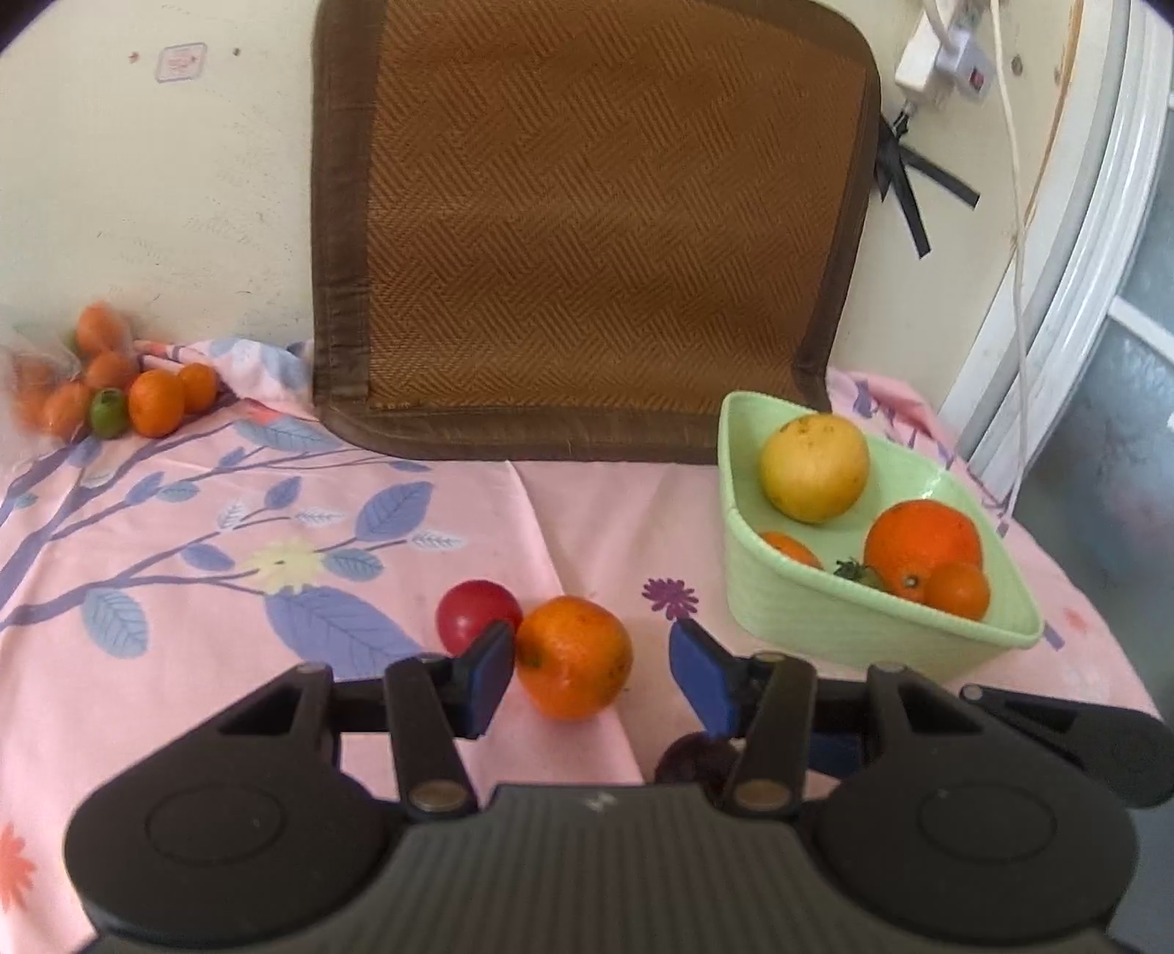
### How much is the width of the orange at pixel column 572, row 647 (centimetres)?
3.6cm

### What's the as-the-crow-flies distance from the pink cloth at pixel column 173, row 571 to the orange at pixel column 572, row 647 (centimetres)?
16.4cm

